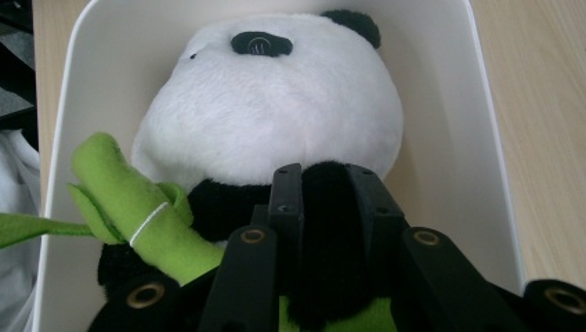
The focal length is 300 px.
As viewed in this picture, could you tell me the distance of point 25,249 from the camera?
1.093 feet

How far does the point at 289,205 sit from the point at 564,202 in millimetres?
287

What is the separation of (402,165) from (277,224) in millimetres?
215

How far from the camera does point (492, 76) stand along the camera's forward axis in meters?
0.272

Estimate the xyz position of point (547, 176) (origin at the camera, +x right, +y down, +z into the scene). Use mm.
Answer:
(220, 8, 255)

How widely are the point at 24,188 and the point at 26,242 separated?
63 millimetres

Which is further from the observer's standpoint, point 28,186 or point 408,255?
point 28,186

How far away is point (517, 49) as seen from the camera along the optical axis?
275 millimetres

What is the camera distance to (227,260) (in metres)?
0.063

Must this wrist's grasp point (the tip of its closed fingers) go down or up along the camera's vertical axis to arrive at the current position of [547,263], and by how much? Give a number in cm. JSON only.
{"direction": "down", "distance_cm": 7.1}

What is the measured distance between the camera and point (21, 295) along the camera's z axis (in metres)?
0.332

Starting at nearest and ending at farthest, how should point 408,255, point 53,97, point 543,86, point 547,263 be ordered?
1. point 408,255
2. point 547,263
3. point 543,86
4. point 53,97

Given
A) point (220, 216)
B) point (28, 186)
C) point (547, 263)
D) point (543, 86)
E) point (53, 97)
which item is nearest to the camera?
point (220, 216)

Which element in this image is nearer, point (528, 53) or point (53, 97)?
point (528, 53)

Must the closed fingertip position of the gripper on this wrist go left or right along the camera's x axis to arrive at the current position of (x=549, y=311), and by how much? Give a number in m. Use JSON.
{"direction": "right", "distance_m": 0.037}

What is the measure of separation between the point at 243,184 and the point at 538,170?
10.62 inches

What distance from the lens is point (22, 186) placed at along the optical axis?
34.7 cm

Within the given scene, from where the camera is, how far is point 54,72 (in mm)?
300

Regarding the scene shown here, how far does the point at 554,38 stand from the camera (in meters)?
0.275

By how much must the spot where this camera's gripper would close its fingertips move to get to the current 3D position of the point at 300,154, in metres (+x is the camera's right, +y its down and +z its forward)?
(-0.006, -0.013, 0.007)

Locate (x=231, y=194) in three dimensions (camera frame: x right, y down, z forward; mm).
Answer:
(-24, 11, 117)

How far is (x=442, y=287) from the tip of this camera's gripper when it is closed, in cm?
6.2

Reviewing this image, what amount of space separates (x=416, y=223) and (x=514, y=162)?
101mm

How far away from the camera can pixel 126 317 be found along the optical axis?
52 mm

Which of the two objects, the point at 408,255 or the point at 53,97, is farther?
the point at 53,97

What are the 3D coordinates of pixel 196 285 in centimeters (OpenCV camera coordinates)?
(-2.1, 2.6, 6.5)

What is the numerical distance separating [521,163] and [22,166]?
53.7 centimetres
